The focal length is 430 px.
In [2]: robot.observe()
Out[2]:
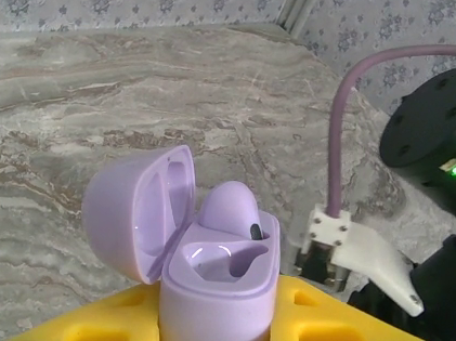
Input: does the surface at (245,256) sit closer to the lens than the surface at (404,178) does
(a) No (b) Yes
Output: b
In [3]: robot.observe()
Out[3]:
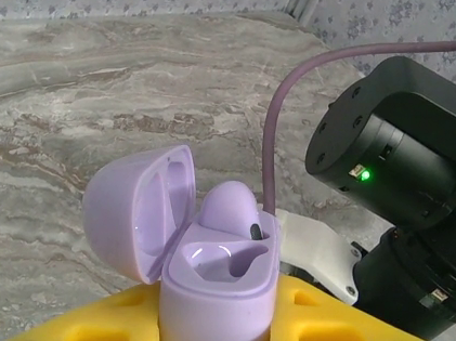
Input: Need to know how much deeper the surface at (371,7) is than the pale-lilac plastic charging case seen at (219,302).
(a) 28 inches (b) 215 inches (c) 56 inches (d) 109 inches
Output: a
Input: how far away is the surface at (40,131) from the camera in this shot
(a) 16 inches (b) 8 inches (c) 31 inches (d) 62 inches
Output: a
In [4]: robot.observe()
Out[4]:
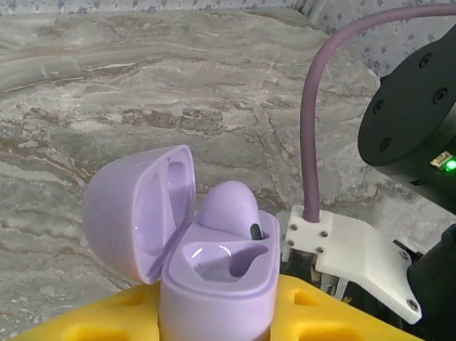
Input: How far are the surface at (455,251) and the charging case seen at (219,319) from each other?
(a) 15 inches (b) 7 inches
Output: b
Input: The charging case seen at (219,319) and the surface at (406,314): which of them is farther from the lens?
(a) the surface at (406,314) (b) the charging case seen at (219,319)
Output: a
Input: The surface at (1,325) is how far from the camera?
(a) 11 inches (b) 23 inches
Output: a
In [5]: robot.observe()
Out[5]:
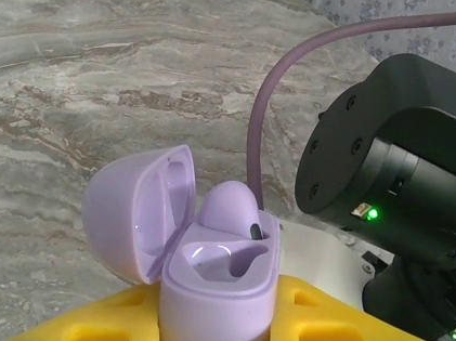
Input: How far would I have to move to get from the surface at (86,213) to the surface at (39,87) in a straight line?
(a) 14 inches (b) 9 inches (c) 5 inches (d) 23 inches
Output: a
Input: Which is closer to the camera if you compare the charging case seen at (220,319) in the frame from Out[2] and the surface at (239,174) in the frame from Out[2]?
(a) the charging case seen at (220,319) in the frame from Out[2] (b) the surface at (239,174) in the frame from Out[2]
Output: a
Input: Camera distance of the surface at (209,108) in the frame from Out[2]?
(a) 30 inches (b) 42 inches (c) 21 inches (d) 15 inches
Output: c
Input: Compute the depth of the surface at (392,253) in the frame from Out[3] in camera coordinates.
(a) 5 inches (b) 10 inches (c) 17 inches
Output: b
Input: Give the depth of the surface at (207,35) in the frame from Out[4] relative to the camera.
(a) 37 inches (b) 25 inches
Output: b
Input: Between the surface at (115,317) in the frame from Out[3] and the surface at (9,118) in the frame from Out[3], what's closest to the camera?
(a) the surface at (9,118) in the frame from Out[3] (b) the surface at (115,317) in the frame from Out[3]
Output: b
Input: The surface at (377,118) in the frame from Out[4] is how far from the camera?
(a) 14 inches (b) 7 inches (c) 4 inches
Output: b
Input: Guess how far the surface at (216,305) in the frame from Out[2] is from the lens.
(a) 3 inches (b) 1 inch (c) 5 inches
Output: a
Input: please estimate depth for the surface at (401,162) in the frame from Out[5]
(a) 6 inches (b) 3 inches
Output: a
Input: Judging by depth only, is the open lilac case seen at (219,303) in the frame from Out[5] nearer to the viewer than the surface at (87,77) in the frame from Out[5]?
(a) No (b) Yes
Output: b
